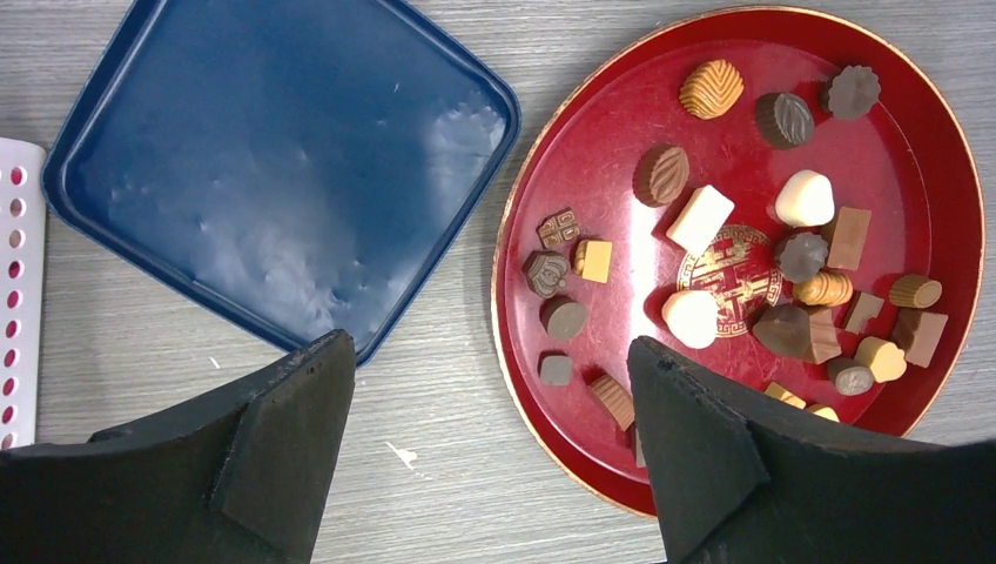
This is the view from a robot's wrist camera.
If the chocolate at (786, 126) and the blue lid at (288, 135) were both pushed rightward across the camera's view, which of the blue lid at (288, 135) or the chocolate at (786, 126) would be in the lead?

the chocolate

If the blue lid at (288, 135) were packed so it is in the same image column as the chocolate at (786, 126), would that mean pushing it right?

yes

